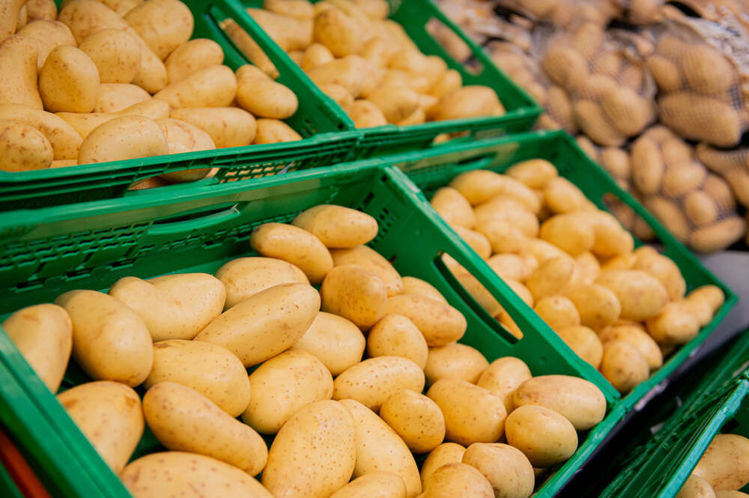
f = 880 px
(1) Please compare the pile of potato at 575,269 and the spot at 660,146 and say which is nearer to the camera.
Solution: pile of potato at 575,269
(2) Depth estimate for the yellow potato at 201,427, please. Report lengths in meters.
Solution: 0.78
(3) At what distance from the camera does the produce display crate at 595,191 appear, in meters?
Solution: 1.46
(4) How far is the pile of potato at 575,269 from the mesh bag of potato at 601,82, in meters?
Solution: 0.43
(5) What's the camera's distance to the mesh bag of potato at 601,82, in meters?
Solution: 1.53
